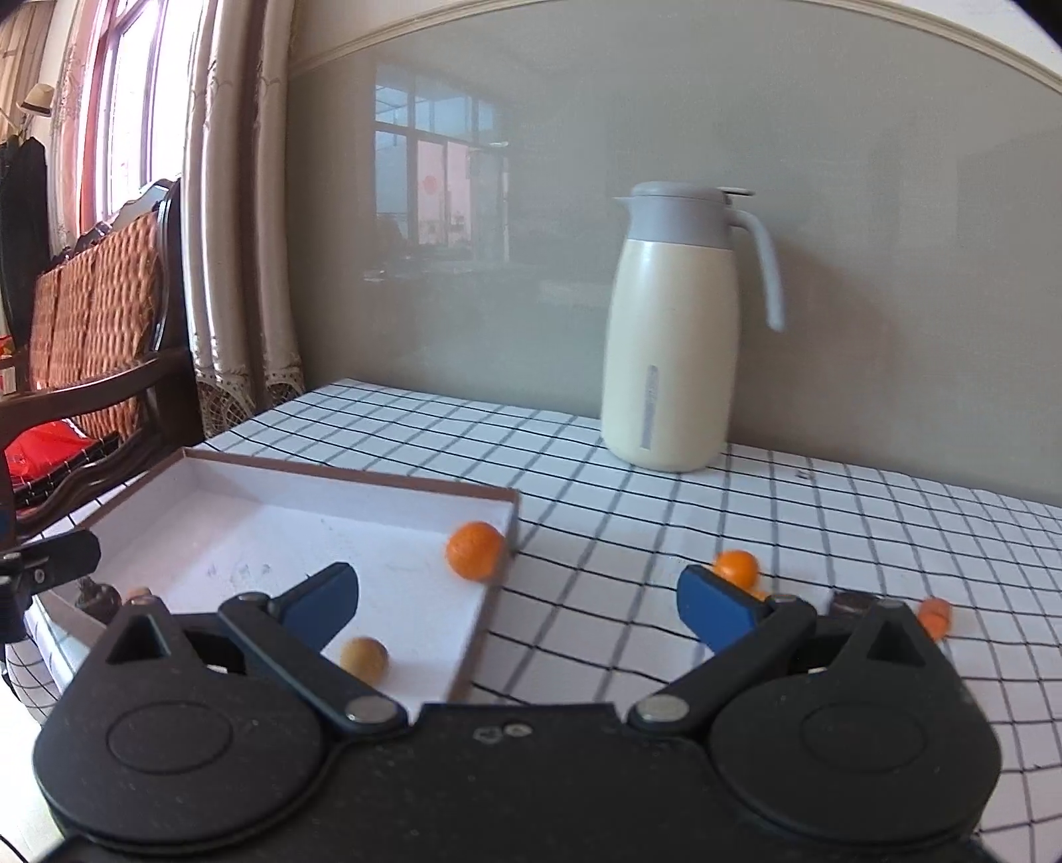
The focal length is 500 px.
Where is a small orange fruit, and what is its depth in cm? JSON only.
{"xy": [477, 544], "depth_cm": 31.0}
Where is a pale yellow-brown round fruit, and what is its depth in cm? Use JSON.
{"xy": [363, 657], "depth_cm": 23.3}
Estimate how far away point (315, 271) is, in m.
0.72
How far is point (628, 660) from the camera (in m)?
0.26
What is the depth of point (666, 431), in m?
0.45
